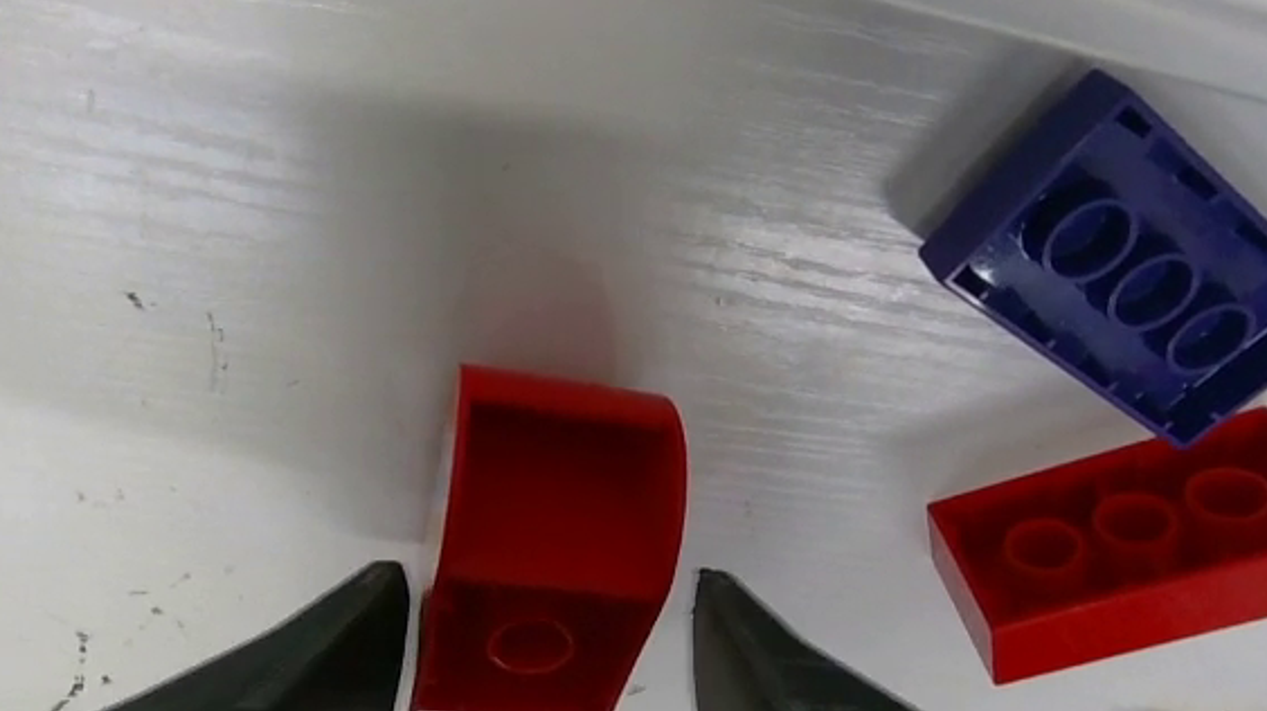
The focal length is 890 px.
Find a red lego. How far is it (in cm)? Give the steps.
Location: (1137, 545)
Edge pixels: (1102, 456), (1155, 644)
Size in the image = sqrt((1155 - 1102)^2 + (644 - 456)^2) = 195 px
Physical size ≈ 3.6 cm
Distance = focal length * physical size / size in the image = 890 * 3.6 / 195 = 16.4 cm
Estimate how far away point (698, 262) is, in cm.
13.3
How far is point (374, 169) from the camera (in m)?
0.120
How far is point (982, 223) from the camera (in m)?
0.121
